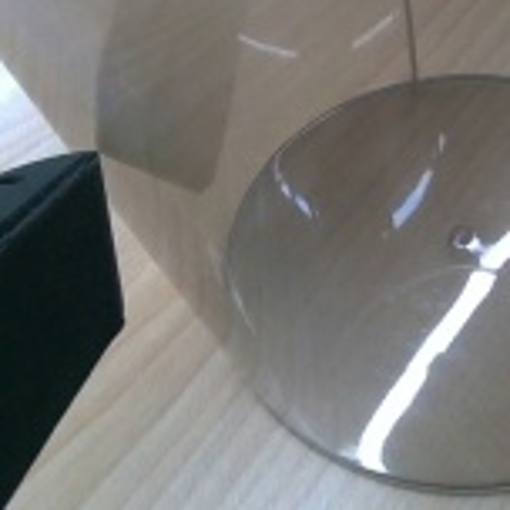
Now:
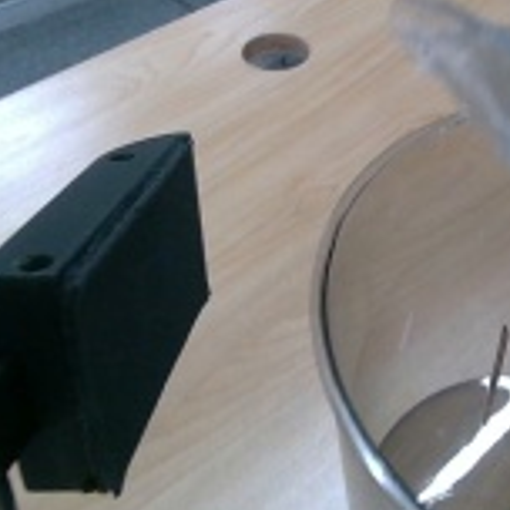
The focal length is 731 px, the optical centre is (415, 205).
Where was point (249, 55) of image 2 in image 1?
out of view
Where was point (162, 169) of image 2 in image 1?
on the gripper
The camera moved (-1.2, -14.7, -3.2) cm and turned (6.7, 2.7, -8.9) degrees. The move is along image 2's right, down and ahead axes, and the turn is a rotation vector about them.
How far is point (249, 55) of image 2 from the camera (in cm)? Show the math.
In image 1: out of view, so can't triangulate
Depth: about 52.9 cm
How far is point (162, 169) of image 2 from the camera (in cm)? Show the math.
In image 1: it moves with the camera, so can't triangulate
Depth: about 9.6 cm
